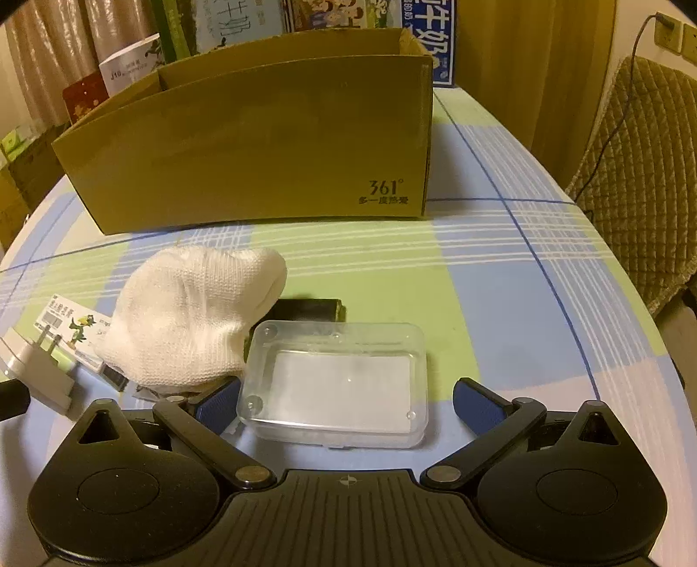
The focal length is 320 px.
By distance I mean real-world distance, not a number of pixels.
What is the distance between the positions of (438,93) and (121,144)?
1.574 ft

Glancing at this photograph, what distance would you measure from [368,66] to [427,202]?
136mm

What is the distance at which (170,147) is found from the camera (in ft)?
0.662

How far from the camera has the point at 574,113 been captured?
579 mm

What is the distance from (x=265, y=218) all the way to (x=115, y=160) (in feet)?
0.492

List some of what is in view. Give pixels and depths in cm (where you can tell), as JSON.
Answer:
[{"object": "clear plastic case", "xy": [335, 379]}, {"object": "sock", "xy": [187, 322], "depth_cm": 14.8}, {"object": "quilted chair", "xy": [644, 174]}]

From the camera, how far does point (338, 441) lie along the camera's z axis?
5.92 inches

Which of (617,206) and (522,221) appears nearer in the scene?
(522,221)

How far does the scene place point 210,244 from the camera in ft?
0.849

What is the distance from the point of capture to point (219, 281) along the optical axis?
5.92 inches

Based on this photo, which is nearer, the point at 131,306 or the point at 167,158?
the point at 131,306

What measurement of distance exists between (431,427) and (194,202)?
0.810ft

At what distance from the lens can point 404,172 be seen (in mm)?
217

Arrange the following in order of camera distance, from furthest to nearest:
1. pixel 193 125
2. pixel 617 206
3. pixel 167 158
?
pixel 617 206 > pixel 167 158 > pixel 193 125

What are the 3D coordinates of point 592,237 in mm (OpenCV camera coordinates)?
(225, -59, 232)

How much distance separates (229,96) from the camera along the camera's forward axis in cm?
17.1

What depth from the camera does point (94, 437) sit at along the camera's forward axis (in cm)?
6.1

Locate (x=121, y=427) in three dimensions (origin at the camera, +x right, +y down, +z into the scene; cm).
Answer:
(-5.6, 3.1, 6.3)
